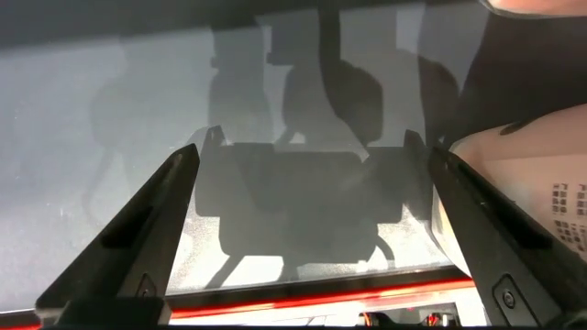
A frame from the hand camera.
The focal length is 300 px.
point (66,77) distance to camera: 156 mm
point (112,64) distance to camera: 155 mm
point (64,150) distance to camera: 159 mm
